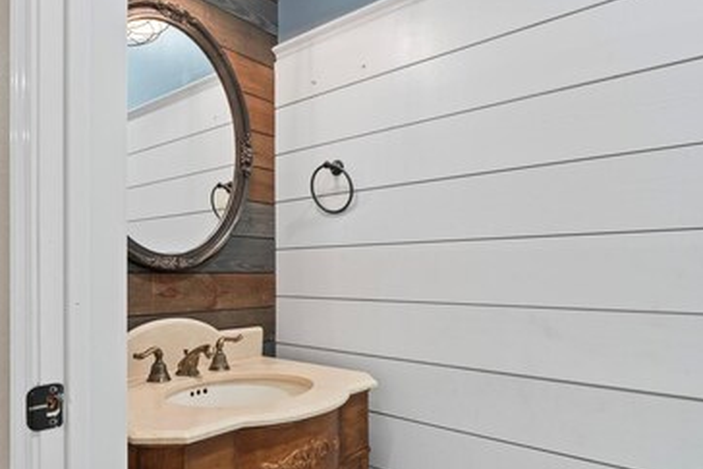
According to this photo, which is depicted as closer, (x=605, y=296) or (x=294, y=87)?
(x=605, y=296)

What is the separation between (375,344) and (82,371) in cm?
108

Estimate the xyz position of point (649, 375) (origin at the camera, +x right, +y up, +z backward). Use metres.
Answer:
(0.62, -0.31, -1.22)

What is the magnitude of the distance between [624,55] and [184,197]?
1.20m

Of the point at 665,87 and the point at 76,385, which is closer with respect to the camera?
the point at 76,385

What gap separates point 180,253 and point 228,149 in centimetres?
41

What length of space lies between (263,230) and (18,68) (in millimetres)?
1237

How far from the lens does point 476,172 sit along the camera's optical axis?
147cm

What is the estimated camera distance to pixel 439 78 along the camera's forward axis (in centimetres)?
156

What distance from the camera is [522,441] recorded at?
4.45 feet

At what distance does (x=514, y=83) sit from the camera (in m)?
1.43

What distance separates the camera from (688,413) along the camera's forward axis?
1.17 metres

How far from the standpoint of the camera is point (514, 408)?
1.37 metres

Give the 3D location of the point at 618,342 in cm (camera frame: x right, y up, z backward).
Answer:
(58, -24, -125)

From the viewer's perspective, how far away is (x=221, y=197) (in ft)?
5.72

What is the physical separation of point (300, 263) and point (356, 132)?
471mm

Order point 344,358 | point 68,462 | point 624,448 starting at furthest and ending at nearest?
point 344,358 > point 624,448 > point 68,462

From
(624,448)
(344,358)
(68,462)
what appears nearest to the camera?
(68,462)

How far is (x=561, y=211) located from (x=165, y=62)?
119cm

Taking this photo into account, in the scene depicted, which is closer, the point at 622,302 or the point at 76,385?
the point at 76,385

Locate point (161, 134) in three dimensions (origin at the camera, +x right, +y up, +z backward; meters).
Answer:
(-0.59, 0.31, -1.61)

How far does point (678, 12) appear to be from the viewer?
125cm

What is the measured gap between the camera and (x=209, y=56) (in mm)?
1740
